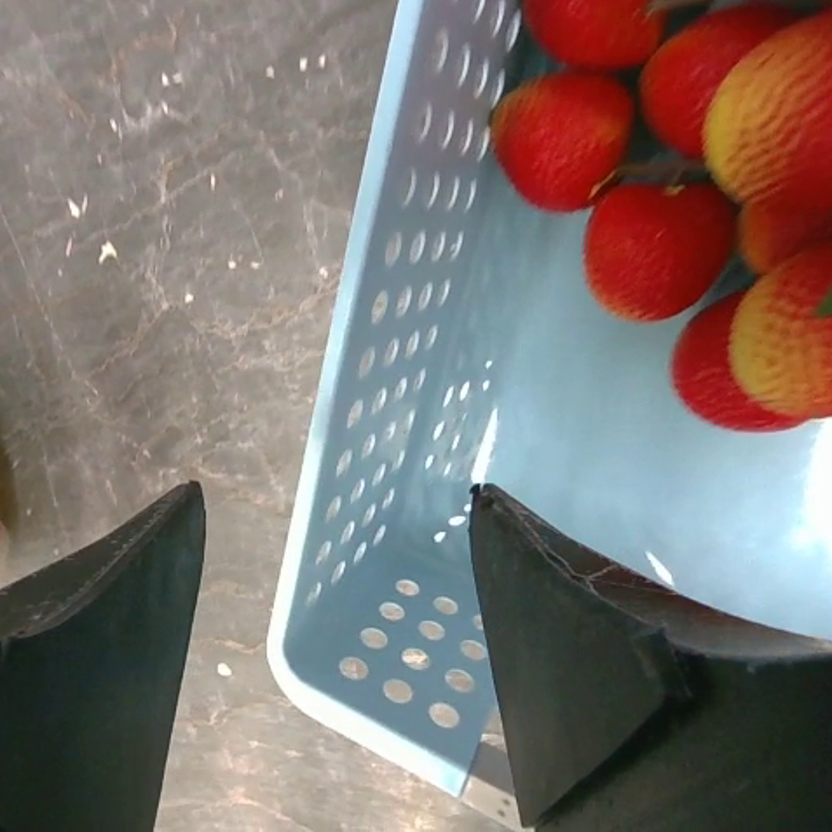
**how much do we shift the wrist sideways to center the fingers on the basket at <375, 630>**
1.2 cm to the right

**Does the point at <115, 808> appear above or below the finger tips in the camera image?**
below

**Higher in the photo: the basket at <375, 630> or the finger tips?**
the finger tips

